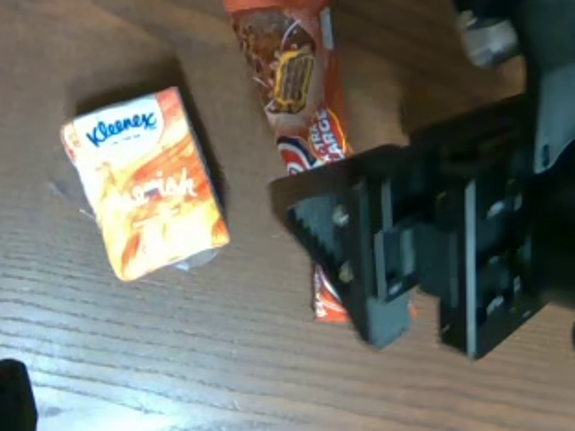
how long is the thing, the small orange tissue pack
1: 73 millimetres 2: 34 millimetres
1
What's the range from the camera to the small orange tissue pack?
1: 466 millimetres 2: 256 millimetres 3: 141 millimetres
2
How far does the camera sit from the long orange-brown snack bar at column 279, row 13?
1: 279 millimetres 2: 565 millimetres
1
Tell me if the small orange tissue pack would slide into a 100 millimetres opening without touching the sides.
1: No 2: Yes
2
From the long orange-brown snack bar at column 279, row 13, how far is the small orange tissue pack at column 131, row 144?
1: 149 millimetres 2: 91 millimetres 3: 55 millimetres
2
